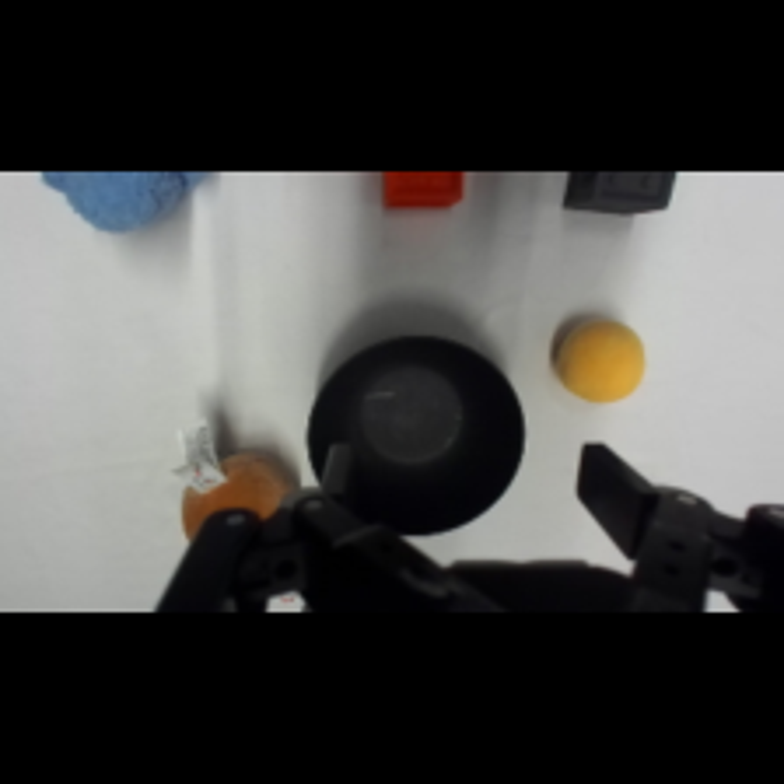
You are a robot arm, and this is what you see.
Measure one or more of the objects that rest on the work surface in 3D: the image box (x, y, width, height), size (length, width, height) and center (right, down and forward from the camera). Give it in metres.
1. yellow ball: [556, 322, 92, 80]; [0.059, 0.059, 0.052]; [0.166, -0.028, 0.353] m

